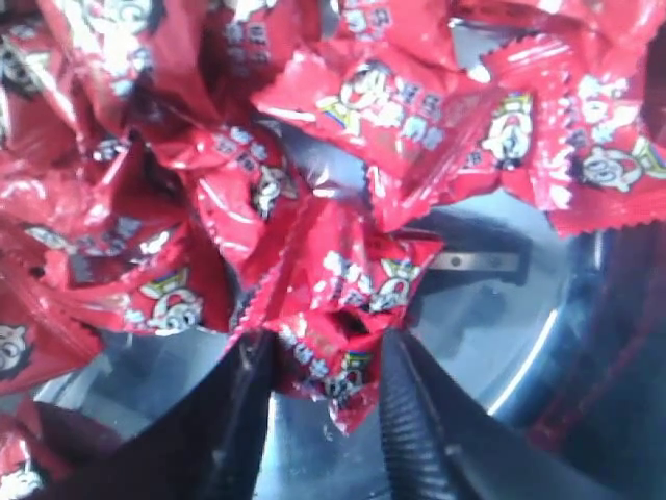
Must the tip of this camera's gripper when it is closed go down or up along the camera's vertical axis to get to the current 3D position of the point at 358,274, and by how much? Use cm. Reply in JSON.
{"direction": "up", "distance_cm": 2.3}

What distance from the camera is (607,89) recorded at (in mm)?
96

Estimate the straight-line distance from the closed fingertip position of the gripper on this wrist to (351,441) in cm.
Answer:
3.1

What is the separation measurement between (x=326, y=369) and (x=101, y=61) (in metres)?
0.074

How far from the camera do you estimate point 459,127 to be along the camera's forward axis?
95 mm

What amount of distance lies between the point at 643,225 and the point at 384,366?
6.3 cm

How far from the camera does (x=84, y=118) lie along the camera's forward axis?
9.4 centimetres

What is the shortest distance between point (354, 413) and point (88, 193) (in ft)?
0.241

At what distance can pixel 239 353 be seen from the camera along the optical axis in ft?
0.328

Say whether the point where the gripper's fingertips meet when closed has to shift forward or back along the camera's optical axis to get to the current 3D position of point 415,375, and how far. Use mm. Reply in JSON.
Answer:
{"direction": "back", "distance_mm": 27}

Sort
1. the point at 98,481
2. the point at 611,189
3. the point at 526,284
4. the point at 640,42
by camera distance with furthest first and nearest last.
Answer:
the point at 526,284 > the point at 611,189 > the point at 640,42 > the point at 98,481

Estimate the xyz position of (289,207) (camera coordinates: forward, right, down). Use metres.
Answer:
(0.107, -0.009, -0.004)

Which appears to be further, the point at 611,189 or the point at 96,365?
the point at 96,365

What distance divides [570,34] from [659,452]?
84 millimetres

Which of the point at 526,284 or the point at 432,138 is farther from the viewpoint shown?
the point at 526,284

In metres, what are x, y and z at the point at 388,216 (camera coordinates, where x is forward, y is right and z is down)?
(0.107, 0.012, -0.003)

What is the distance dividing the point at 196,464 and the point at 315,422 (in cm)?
7.5

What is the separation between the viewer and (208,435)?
0.240ft

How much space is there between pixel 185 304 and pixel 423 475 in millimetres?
59

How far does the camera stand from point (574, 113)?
0.098 metres

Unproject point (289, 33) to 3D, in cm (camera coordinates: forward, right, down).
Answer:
(9.7, -0.8, -3.7)

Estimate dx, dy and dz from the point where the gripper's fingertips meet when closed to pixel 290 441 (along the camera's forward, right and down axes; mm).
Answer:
(17, -10, 25)

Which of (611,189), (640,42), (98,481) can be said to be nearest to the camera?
(98,481)

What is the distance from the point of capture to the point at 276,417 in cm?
13.5

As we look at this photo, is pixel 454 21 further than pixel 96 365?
No

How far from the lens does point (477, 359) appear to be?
0.432 ft

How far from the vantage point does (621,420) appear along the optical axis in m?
0.113
